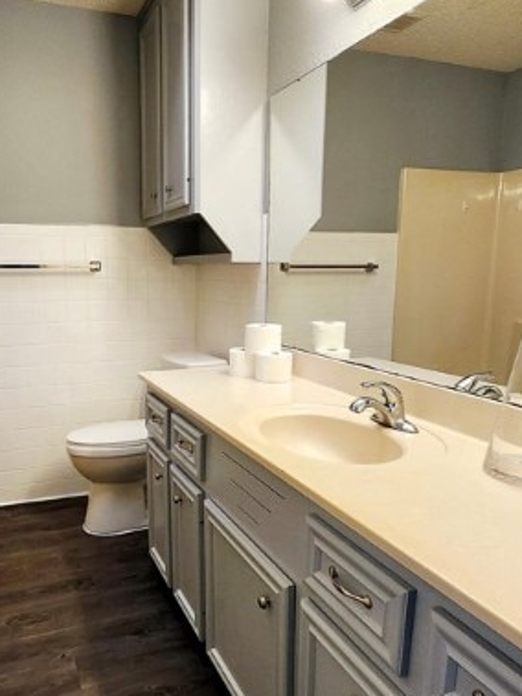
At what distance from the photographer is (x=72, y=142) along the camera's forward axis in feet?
8.22

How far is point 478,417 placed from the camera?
134 cm

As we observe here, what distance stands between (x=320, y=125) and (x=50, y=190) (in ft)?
4.46

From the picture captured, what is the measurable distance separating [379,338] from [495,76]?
2.37ft

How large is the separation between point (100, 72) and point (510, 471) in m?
2.48

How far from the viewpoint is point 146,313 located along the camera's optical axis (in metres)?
2.76

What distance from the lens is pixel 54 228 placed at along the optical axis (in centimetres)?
249

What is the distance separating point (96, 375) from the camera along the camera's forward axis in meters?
2.68

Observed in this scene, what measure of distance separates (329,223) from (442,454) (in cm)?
94

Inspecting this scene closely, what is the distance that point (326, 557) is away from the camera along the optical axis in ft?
3.25

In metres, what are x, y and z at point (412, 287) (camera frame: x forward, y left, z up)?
(1.59, -0.40, 0.17)

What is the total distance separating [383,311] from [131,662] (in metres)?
1.33

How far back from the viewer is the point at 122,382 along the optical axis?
2.75m

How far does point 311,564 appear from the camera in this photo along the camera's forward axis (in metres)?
1.04

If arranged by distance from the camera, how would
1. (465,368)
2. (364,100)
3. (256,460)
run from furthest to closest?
(364,100)
(465,368)
(256,460)

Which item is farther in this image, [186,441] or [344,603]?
[186,441]

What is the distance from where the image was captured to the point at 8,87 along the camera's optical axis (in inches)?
92.0

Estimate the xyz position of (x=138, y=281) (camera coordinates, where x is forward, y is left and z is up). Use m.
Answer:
(2.73, 0.66, 0.34)

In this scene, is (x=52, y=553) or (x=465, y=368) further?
(x=52, y=553)

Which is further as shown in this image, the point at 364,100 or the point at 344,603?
the point at 364,100

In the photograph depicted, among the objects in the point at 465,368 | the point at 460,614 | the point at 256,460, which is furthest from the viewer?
the point at 465,368

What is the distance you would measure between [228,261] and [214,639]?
144 cm

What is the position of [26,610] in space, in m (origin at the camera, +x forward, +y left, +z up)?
(1.76, 0.84, -0.94)
